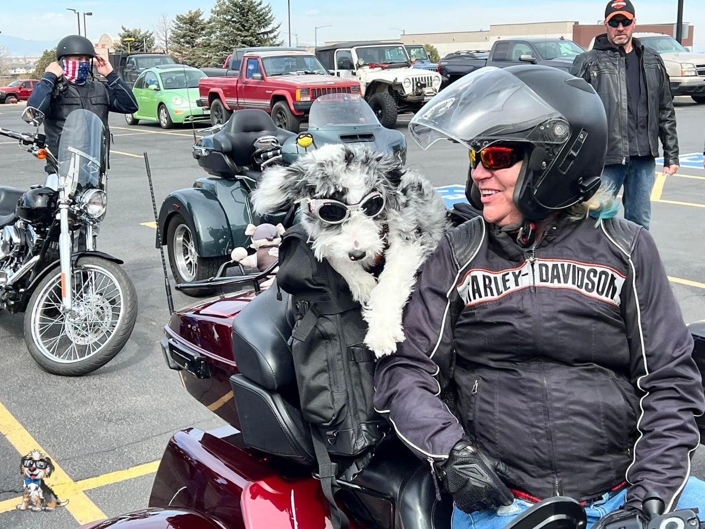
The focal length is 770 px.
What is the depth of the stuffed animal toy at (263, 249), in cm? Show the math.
Opposite edges: (231, 253), (278, 252)
True size ≈ 29.3 cm
Apparent size = √((278 - 231)² + (253 - 252)²) = 47 px
Distance = focal length · true size / apparent size = 770 · 29.3 / 47 = 480.0 cm
